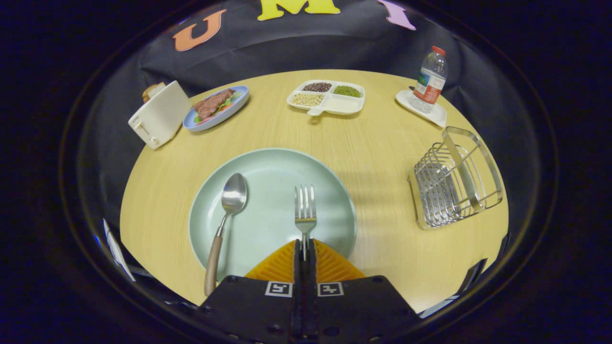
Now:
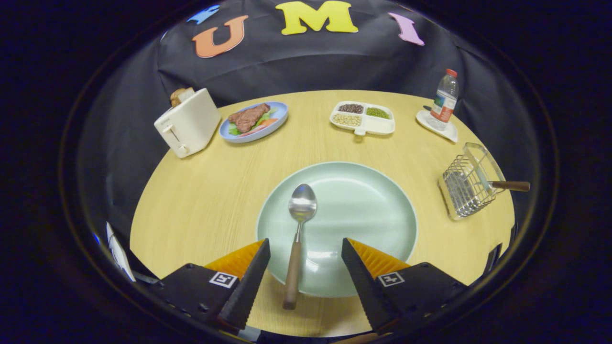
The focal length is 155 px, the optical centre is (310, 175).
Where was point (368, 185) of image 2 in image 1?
[308, 174]
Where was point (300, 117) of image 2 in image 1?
[262, 99]
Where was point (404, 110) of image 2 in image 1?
[383, 89]
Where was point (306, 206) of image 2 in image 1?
[233, 199]
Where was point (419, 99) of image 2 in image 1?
[406, 79]
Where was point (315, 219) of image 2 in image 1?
[245, 211]
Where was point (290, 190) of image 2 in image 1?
[224, 180]
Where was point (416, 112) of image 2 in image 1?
[397, 91]
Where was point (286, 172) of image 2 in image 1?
[229, 159]
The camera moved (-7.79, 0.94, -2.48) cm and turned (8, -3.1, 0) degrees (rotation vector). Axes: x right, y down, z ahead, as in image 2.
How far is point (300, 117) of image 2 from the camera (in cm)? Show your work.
In image 1: (262, 99)
Lens distortion: too large to triangulate
Depth by eye: about 39.6 cm
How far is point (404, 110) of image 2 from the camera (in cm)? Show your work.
In image 1: (383, 89)
Lens distortion: too large to triangulate
Depth by eye: about 39.3 cm
